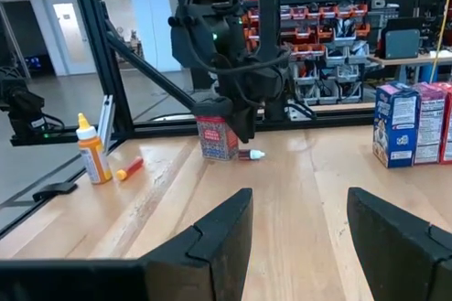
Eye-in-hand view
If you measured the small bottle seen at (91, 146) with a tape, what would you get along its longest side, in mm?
118 millimeters.

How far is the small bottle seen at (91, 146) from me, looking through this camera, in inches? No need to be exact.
19 inches.

